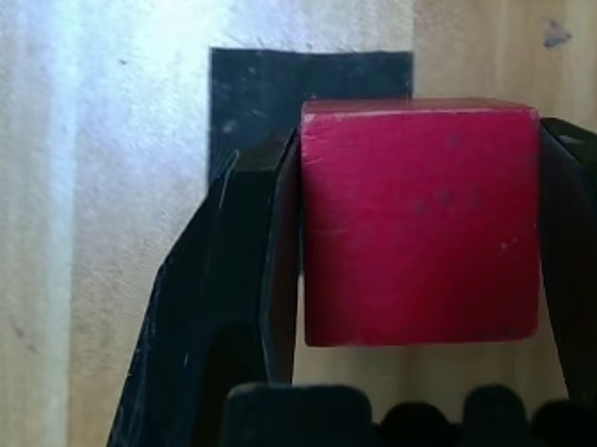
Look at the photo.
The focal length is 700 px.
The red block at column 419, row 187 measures 38 millimeters across.
